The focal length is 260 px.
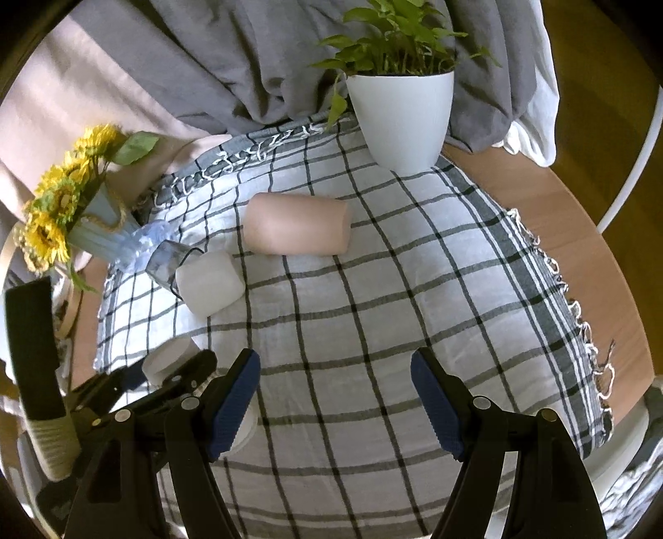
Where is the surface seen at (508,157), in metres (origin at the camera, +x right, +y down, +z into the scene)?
(0.296, -0.215, 0.319)

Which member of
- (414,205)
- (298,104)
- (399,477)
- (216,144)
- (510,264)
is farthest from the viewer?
(216,144)

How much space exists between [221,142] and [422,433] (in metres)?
0.576

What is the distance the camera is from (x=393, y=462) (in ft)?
0.587

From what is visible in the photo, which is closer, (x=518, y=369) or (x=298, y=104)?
(x=518, y=369)

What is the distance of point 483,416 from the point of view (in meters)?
0.062

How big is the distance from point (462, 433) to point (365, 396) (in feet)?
0.534

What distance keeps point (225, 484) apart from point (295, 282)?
0.801 ft

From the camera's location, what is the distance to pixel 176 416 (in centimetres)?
6.3

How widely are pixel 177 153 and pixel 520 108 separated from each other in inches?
25.74

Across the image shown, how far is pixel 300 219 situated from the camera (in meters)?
0.251

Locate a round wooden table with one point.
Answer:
(560, 216)

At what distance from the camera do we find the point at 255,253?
0.317 meters

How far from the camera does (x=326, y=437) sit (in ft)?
0.661

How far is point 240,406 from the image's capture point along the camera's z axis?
8.7cm

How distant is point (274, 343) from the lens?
0.255m

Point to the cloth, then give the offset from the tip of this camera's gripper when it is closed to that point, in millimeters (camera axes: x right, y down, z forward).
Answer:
(373,290), offset (39, -30, 131)

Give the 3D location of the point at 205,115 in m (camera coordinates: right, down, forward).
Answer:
(-0.266, -0.347, 0.390)

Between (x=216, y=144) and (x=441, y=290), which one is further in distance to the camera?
(x=216, y=144)
